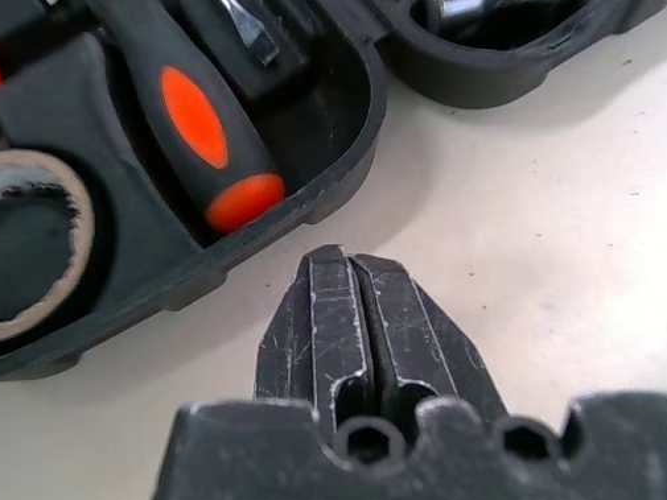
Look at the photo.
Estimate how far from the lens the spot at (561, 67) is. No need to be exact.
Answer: 15 cm
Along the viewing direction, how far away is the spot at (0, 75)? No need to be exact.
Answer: 16 cm
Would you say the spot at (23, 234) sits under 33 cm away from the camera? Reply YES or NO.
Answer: YES
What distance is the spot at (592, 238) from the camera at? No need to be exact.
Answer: 14 cm
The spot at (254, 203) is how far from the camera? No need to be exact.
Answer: 13 cm
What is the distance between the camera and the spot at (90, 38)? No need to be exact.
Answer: 14 cm
